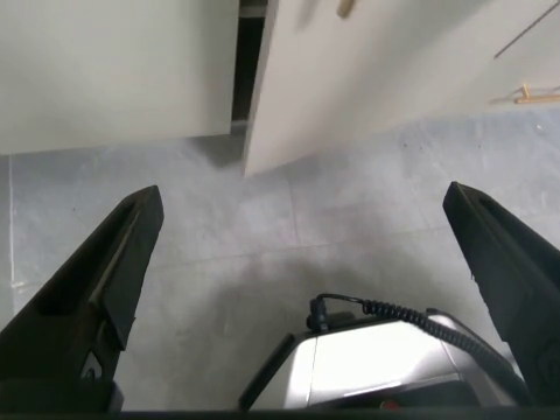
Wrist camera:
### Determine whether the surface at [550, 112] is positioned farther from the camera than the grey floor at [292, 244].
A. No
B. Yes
B. Yes

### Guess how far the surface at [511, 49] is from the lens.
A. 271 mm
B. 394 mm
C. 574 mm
C. 574 mm

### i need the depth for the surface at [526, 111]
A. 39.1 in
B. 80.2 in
A. 39.1 in

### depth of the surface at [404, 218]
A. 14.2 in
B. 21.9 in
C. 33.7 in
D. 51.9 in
C. 33.7 in

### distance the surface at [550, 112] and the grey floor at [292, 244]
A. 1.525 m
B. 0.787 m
B. 0.787 m

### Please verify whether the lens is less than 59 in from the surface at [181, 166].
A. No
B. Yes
B. Yes

